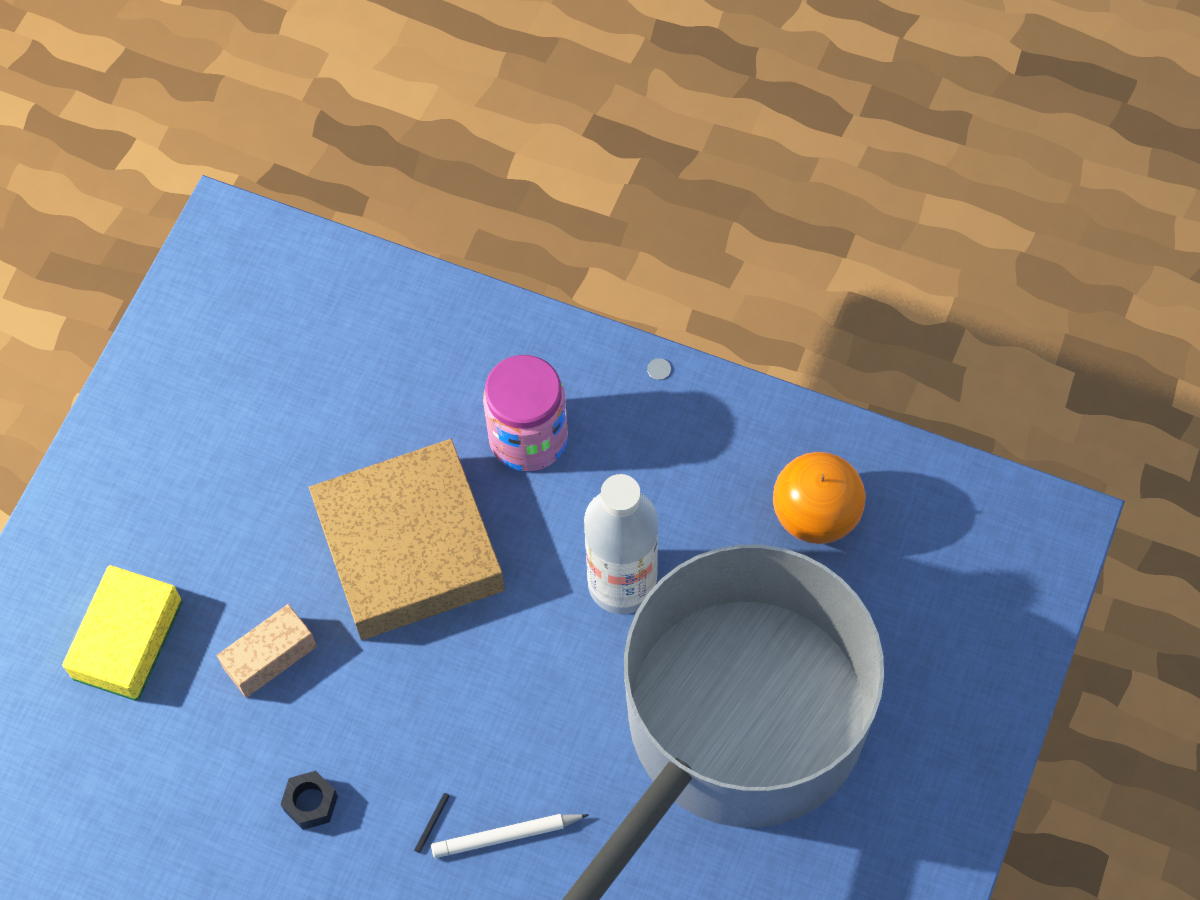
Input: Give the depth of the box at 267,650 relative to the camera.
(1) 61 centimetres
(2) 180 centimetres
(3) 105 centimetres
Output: 2
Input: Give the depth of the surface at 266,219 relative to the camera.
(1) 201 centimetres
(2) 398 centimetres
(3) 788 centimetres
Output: 1
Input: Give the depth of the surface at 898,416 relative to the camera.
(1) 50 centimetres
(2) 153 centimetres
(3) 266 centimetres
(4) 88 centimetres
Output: 3
